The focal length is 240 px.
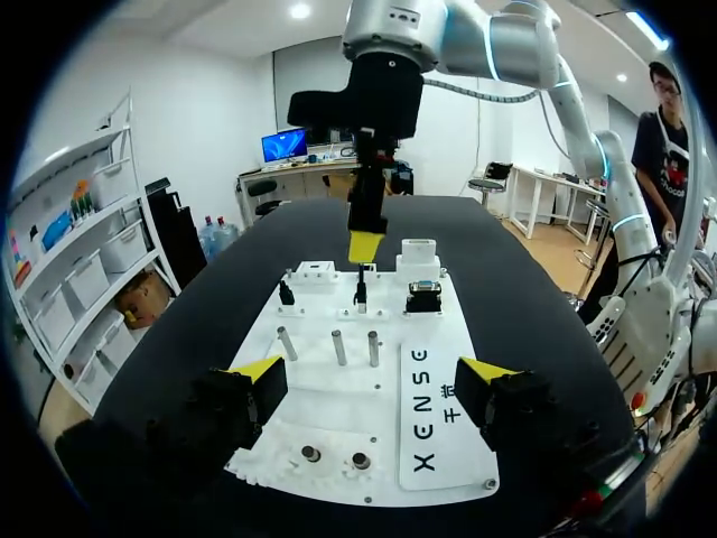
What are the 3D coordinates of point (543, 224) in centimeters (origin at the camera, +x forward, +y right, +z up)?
(271.7, 255.4, 72.3)

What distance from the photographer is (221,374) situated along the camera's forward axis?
0.238 feet

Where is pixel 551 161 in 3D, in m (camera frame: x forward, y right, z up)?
(1.927, 2.148, 1.321)

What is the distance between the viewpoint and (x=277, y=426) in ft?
0.50

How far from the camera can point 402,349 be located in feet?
0.75

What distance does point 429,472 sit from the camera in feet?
0.39

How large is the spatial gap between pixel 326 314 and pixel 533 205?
2.76m

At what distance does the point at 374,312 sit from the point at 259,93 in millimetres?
3433

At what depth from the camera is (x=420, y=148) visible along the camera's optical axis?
2594mm

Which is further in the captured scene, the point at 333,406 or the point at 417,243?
the point at 417,243

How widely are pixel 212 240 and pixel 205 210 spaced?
478mm

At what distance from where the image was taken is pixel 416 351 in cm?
22.4

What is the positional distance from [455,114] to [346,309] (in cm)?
304.7

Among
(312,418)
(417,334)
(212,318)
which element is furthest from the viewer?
(212,318)

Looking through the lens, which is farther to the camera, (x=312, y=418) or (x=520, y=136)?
(x=520, y=136)

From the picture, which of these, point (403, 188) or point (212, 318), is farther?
point (403, 188)

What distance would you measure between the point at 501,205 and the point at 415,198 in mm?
2521

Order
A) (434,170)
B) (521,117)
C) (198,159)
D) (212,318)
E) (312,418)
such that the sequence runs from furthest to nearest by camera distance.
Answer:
(434,170)
(521,117)
(198,159)
(212,318)
(312,418)

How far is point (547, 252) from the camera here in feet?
6.55

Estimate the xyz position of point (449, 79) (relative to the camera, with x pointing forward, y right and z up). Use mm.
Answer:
(2020, 979, 2378)

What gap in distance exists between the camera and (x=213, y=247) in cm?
169.3

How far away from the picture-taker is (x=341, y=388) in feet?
0.62

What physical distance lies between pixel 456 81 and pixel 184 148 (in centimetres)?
305.9
